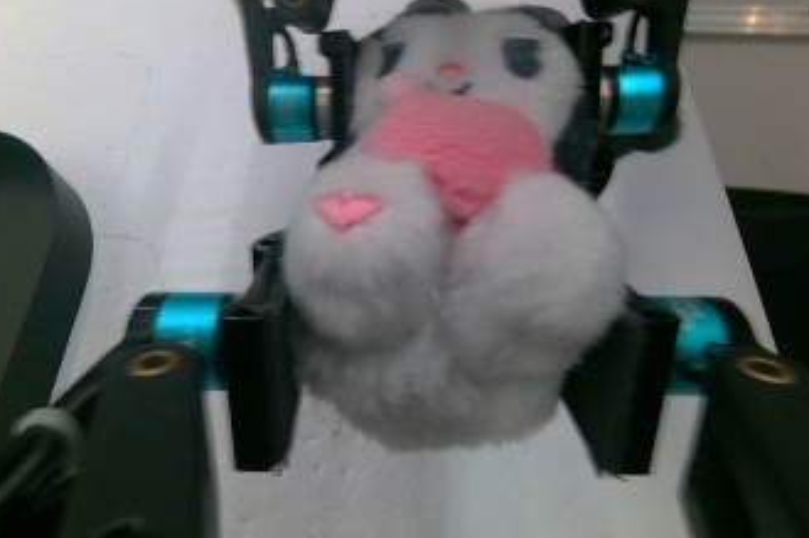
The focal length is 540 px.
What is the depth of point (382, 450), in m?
0.206
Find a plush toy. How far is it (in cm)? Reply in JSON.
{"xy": [456, 259], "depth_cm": 7.3}
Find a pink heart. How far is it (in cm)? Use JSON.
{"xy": [343, 212], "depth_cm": 7.0}
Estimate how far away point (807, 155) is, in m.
0.725
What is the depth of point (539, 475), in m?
0.197
